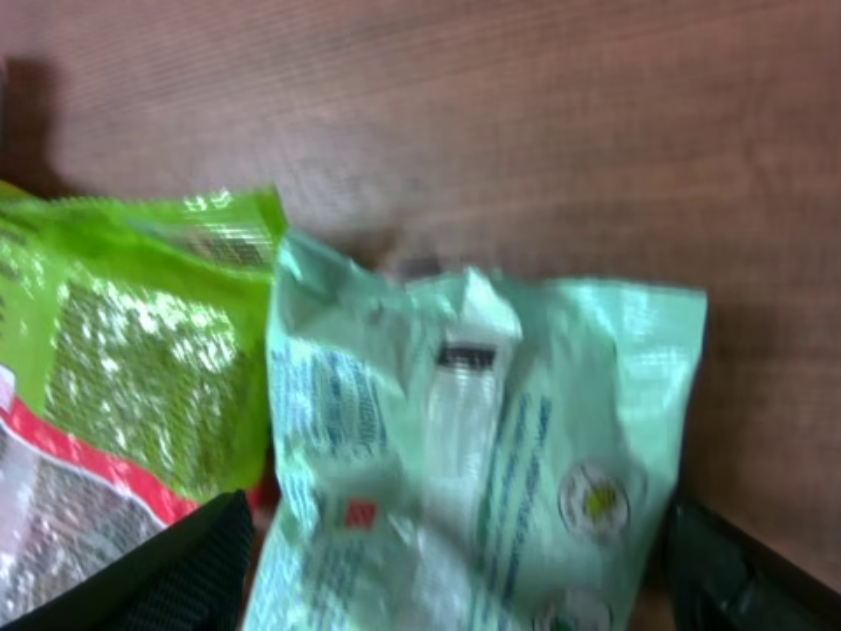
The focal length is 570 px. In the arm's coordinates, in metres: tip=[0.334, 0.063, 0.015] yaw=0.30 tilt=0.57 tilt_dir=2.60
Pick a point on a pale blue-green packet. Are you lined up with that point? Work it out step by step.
Pale blue-green packet: pixel (480, 393)
Spot straight below the gripper: (456, 522)
Error right in the picture ≈ 0.004 m
Error up in the picture ≈ 0.022 m
Picture right, in the arm's axes = (cos(yaw), sin(yaw)) = (cos(0.30), sin(0.30)) = (0.955, 0.296)
Picture up, in the arm's axes = (-sin(yaw), cos(yaw)) = (-0.296, 0.955)
Move = error right * picture right + error up * picture up = 0.004 * (0.955, 0.296) + 0.022 * (-0.296, 0.955) = (-0.003, 0.022) m
New position = tip + move = (0.334, 0.063) + (-0.003, 0.022) = (0.331, 0.085) m
Distance to move = sqrt((-0.003)^2 + 0.022^2) = 0.022 m
Lined up (within 0.02 m)? 0.022 >= 0.02, so no
